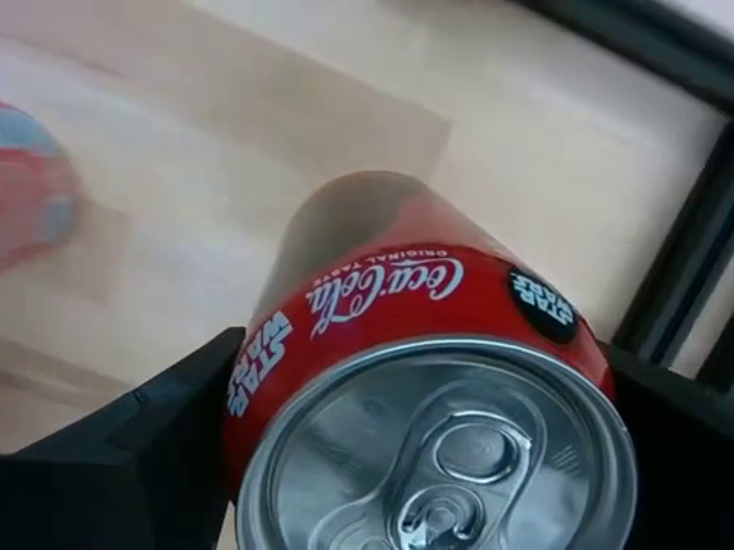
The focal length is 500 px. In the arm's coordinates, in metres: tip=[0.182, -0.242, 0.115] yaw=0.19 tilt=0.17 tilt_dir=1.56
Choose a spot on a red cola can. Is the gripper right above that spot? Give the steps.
Red cola can: at (424, 430)
Spot straight below the gripper: (420, 356)
Error right in the image: about -0.005 m
Error up in the image: about 0.005 m, ignoring height (the point only appears below the landing spot because of the viewpoint)
Image right, in the arm's axes = (cos(yaw), sin(yaw)) = (cos(0.19), sin(0.19)) = (0.982, 0.189)
Image up, in the arm's axes = (-sin(yaw), cos(yaw)) = (-0.189, 0.982)
Move = error right * image right + error up * image up = -0.005 * (0.982, 0.189) + 0.005 * (-0.189, 0.982) = (-0.006, 0.004) m
New position = tip + move = (0.182, -0.242) + (-0.006, 0.004) = (0.176, -0.238) m
Distance to move = sqrt((-0.006)^2 + 0.004^2) = 0.007 m
Lined up (within 0.02 m)? 0.007 < 0.02, so yes
